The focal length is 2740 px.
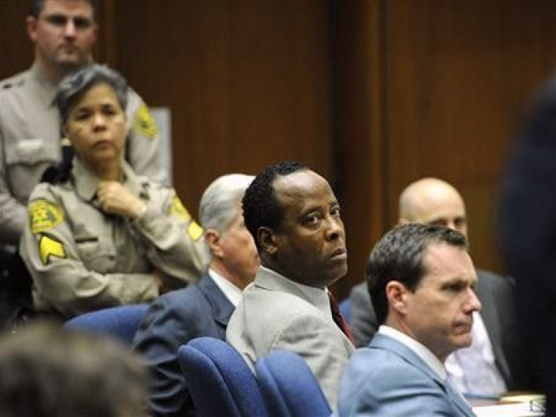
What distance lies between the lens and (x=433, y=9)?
12.5m

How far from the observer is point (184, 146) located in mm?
12383

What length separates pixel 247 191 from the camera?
7.09 meters

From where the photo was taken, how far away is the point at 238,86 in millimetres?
12484

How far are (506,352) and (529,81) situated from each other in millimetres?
3831

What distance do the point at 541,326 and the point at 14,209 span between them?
6.67 m

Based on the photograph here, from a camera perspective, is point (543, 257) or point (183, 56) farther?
point (183, 56)

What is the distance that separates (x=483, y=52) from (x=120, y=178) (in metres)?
3.78

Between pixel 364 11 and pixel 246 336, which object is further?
pixel 364 11

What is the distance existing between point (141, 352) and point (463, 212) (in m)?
3.08

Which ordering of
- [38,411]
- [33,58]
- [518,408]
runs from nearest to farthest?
[38,411], [518,408], [33,58]

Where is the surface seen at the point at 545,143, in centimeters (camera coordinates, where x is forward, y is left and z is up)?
(302, -29, 7)

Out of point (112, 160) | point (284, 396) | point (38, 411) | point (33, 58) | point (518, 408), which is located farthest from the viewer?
point (33, 58)

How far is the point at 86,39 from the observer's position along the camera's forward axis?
1018 centimetres

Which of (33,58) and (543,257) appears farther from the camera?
(33,58)

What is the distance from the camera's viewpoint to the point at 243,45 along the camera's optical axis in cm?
1246

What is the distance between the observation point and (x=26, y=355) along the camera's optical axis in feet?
9.37

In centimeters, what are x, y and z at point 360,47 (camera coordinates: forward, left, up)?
(1238, -37, 73)

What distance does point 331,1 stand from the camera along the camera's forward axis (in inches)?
498

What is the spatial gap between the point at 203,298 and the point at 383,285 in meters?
1.79

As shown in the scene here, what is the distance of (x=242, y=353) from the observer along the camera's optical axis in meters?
6.57

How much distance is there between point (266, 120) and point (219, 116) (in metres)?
0.30

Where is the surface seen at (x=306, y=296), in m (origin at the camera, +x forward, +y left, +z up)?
(6.86, -0.07, -0.22)
